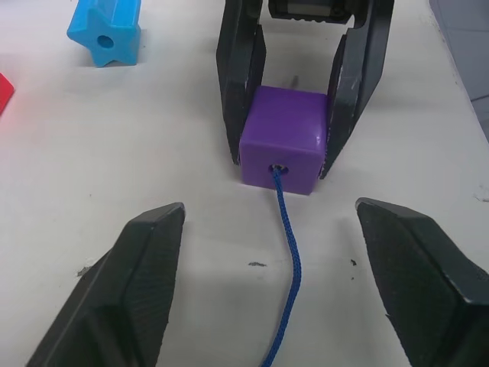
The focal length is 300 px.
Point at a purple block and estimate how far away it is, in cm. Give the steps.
Pixel: (284, 133)
Endpoints: (242, 134), (325, 145)
Size in pixels = √((325 − 242)² + (145 − 134)²) = 84 px
Physical size ≈ 2.8 cm
Distance = focal length × physical size / size in pixels = 300 × 2.8 / 84 = 10.0 cm
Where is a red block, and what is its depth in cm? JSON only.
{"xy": [5, 87], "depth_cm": 14.8}
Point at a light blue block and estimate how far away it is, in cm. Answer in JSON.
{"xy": [104, 26], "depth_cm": 14.1}
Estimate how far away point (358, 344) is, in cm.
9.4
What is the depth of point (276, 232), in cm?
11.4
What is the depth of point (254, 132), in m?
0.104
